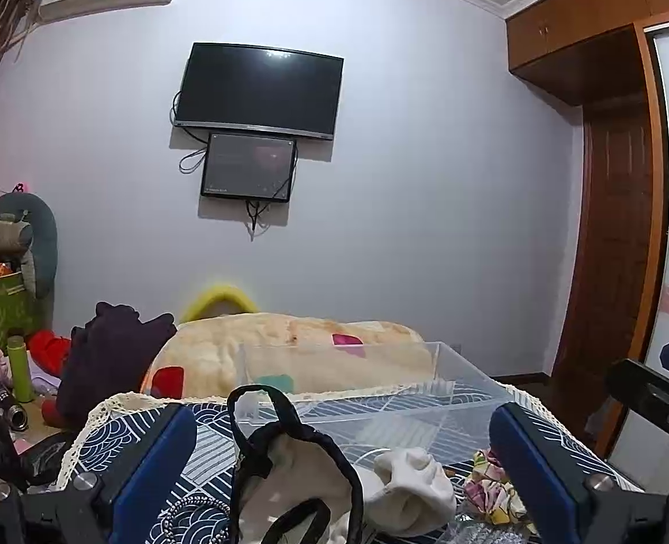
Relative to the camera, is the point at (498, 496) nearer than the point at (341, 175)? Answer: yes
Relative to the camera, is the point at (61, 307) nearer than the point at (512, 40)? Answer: yes
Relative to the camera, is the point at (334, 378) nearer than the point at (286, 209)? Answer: yes
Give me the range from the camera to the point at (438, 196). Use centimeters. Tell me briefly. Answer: About 177 cm from the camera.
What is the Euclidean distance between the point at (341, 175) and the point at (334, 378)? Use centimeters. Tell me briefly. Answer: Around 135 cm, point to point.
